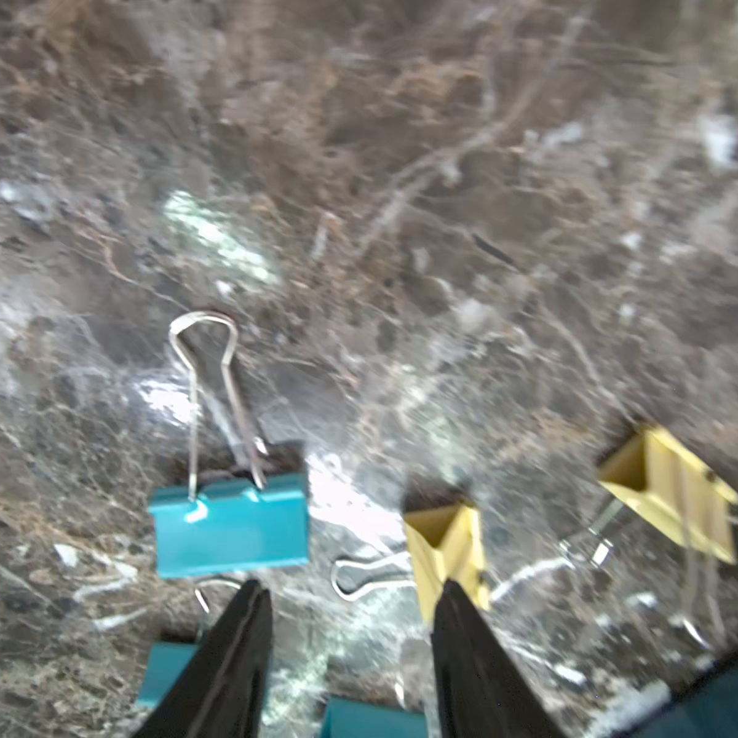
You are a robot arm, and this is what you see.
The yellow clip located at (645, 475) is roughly 3 centimetres across.
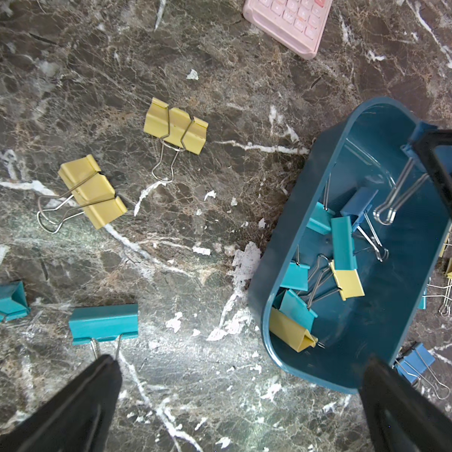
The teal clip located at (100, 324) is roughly 3 centimetres across.
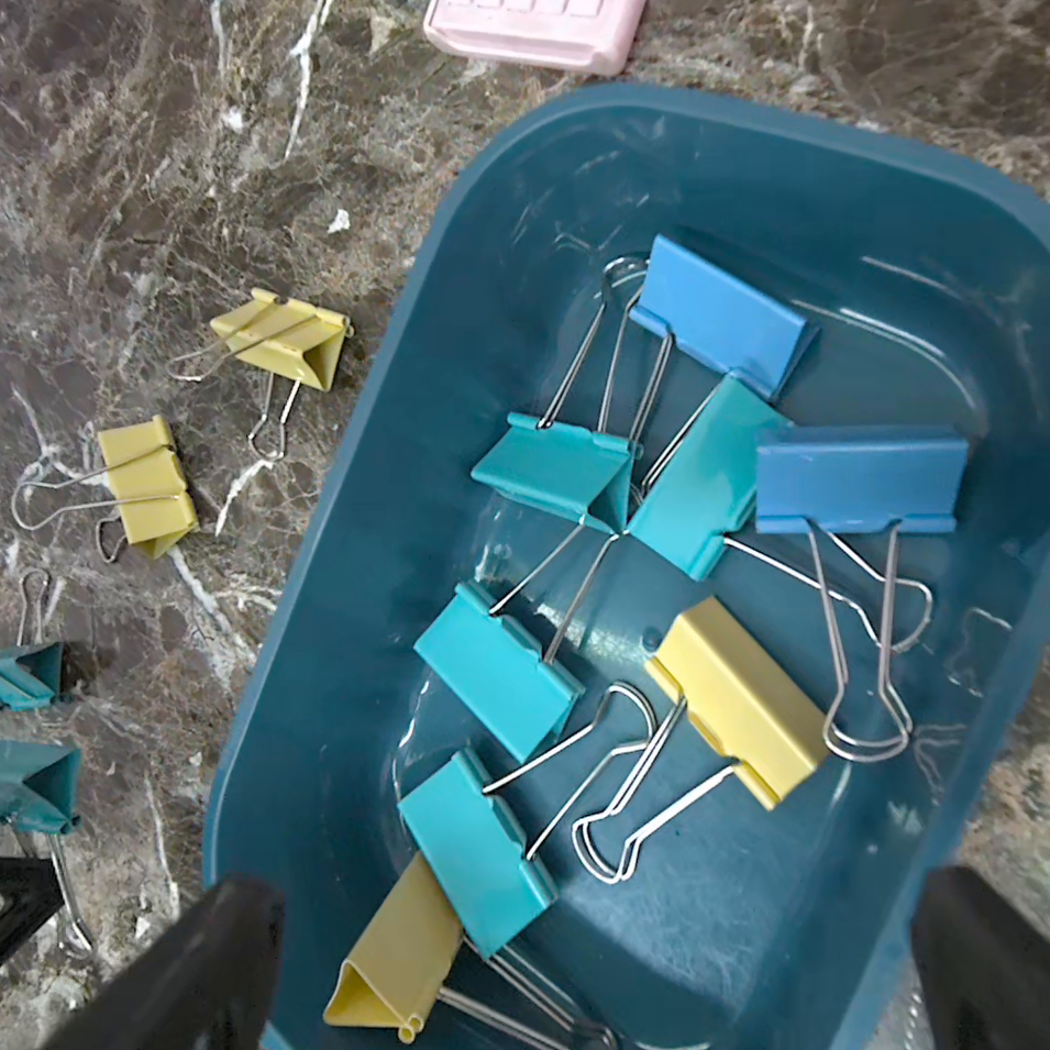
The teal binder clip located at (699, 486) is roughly 3 centimetres across.
